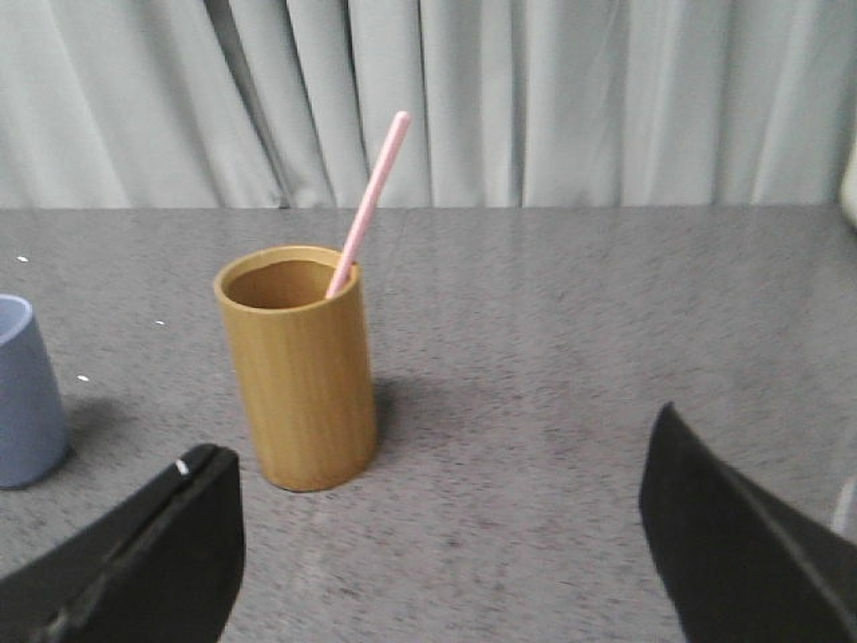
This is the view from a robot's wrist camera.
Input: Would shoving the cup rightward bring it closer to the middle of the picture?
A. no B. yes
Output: B
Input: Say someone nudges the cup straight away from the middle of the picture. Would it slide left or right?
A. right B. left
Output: B
